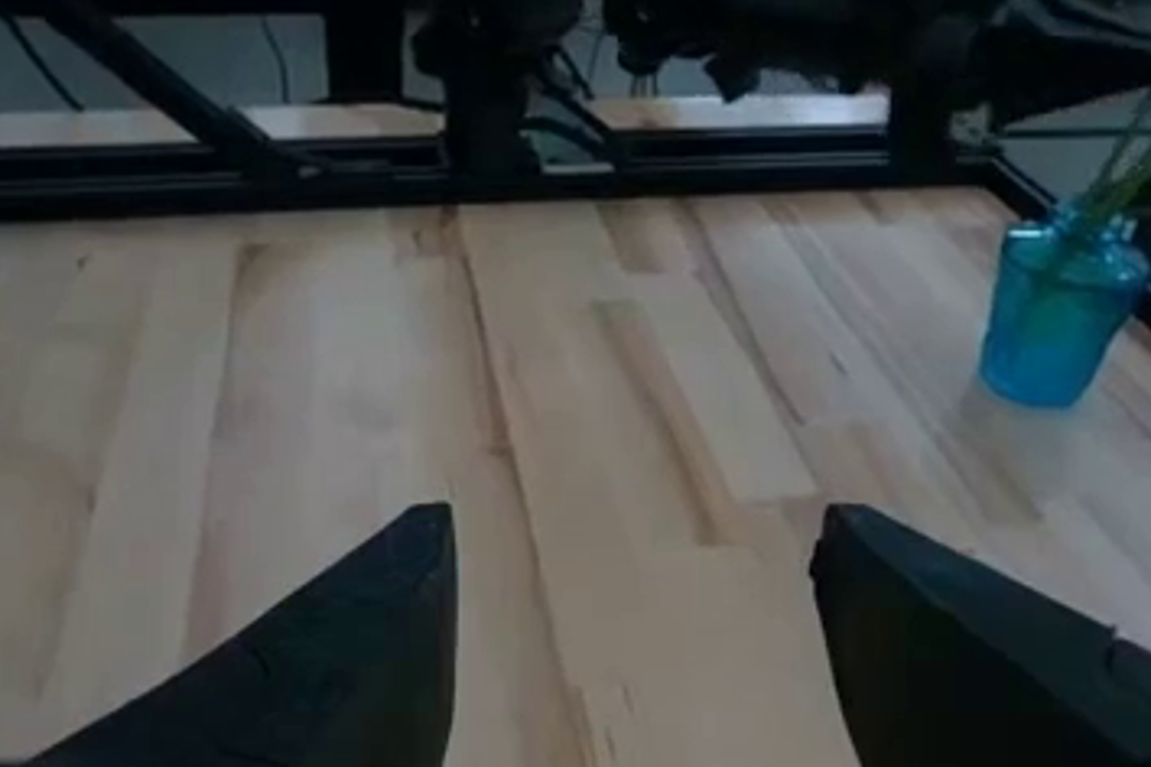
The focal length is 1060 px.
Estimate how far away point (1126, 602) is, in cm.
42.9
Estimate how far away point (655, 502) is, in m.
0.466
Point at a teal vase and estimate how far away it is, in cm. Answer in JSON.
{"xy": [1071, 268], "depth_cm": 50.2}
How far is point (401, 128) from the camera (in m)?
0.777
